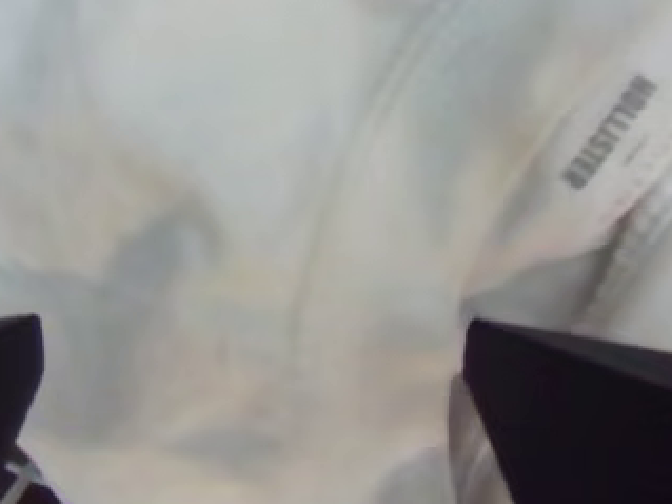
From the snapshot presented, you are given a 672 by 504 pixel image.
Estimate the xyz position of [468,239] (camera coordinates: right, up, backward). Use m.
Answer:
(0.021, 0.002, -0.116)

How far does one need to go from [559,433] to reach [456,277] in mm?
36

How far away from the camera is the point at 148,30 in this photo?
0.118 metres

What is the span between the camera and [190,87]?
119 mm

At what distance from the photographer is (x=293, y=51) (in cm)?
11.8

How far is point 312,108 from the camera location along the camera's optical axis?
0.118 metres

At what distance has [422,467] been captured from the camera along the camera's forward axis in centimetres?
12.9

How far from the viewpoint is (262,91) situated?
119 millimetres

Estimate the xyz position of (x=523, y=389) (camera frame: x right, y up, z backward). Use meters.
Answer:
(0.026, -0.019, -0.098)

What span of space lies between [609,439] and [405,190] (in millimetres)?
54

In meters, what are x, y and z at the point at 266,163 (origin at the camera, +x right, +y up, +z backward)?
(-0.011, 0.015, -0.119)

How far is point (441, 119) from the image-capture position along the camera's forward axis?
0.372 feet

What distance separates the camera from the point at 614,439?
0.252 ft

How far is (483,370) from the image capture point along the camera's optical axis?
11.0 cm
